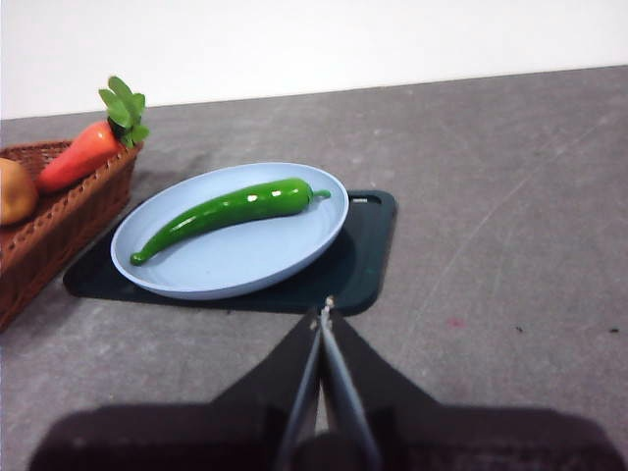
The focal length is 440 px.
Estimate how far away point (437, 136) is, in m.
0.520
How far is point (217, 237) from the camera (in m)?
0.393
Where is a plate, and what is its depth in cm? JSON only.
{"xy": [240, 259], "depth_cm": 36.2}
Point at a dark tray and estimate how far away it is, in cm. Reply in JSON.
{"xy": [347, 272], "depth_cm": 33.4}
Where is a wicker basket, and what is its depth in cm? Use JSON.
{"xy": [37, 245], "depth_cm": 33.9}
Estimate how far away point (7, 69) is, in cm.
79.2
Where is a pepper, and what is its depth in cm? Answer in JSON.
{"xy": [287, 196], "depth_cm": 39.3}
